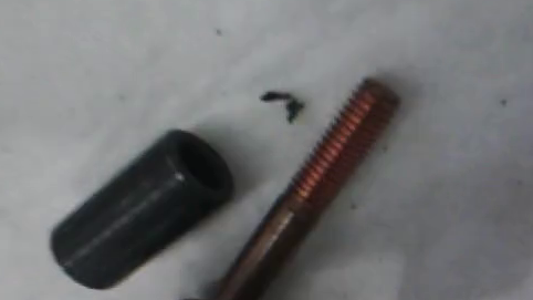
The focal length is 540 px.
how wide would u say the sleeve at <142, 208> is
16 millimetres.

Give the true size of the sleeve at <142, 208> along its longest axis.
38 millimetres.

How far from the camera would you say the bolt at <285, 220> is?
110 millimetres.

